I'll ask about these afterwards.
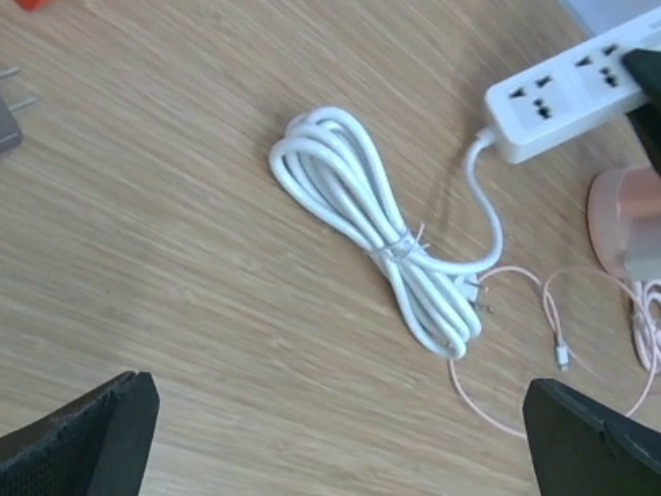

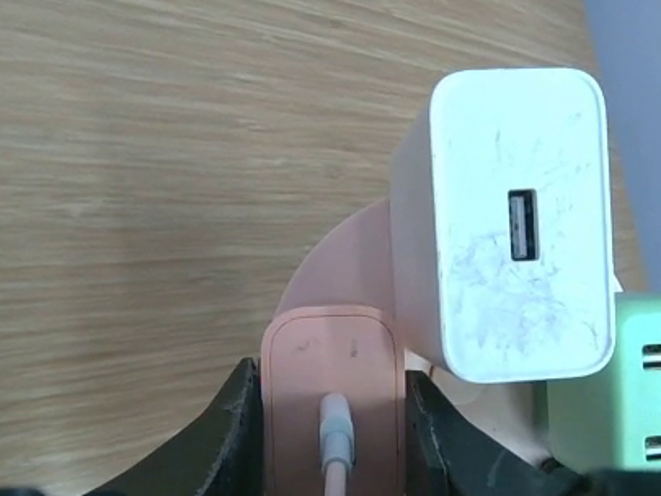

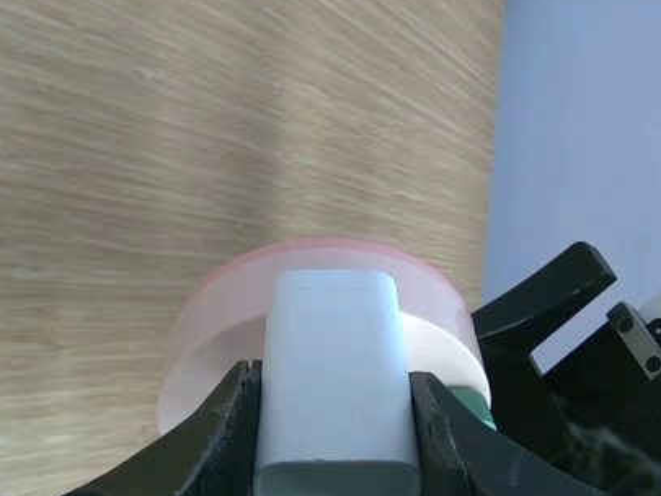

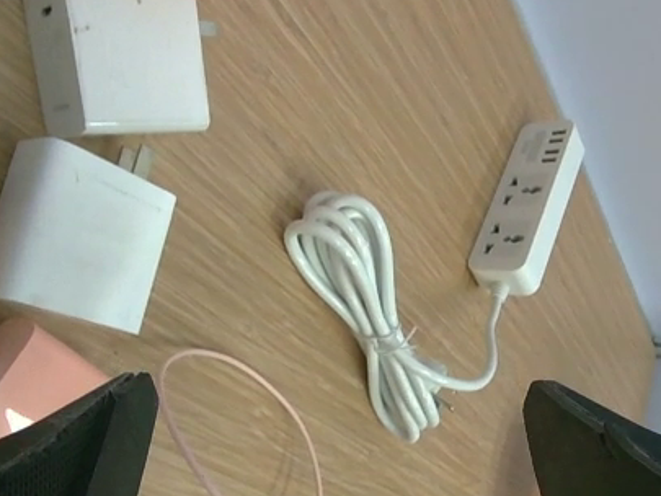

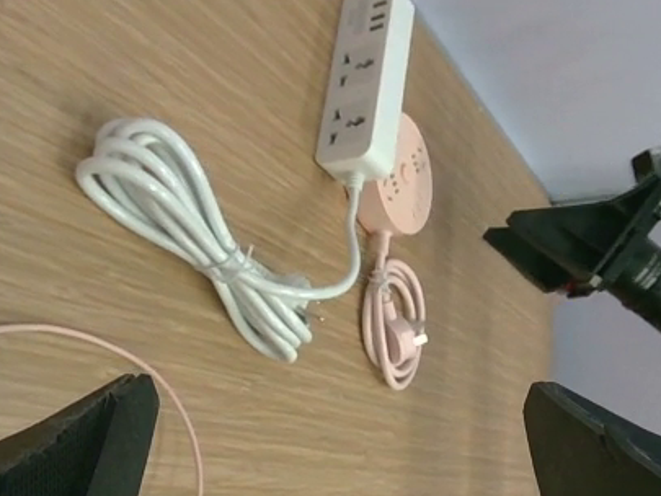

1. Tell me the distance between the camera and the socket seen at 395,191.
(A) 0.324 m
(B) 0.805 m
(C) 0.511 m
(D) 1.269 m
(C) 0.511 m
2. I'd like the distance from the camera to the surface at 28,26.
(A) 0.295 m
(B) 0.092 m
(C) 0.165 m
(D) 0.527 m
(A) 0.295 m
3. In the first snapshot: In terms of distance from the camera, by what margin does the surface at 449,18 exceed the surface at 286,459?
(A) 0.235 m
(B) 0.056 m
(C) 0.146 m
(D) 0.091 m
(C) 0.146 m
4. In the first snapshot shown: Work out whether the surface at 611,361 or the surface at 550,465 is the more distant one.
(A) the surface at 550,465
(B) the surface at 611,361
(B) the surface at 611,361
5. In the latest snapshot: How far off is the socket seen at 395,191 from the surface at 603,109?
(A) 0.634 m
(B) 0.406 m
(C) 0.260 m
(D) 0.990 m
(B) 0.406 m
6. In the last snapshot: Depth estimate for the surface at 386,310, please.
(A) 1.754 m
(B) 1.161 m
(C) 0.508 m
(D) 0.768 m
(C) 0.508 m
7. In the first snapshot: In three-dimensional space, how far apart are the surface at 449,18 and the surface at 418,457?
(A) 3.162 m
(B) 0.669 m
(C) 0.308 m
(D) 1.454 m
(C) 0.308 m
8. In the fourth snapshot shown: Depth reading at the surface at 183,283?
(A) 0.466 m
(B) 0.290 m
(B) 0.290 m
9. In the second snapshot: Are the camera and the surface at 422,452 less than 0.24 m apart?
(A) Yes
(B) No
(A) Yes
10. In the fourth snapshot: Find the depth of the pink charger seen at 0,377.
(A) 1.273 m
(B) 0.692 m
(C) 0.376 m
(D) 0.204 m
(D) 0.204 m
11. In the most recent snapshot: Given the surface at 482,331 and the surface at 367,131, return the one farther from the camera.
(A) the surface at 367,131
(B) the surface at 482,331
(B) the surface at 482,331
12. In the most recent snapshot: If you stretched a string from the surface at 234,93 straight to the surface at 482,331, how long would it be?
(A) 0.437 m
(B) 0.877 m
(A) 0.437 m
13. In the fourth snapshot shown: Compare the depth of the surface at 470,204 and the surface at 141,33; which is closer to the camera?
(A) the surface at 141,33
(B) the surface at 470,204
(A) the surface at 141,33
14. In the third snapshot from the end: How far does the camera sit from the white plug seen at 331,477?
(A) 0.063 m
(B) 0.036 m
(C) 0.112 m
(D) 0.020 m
(C) 0.112 m
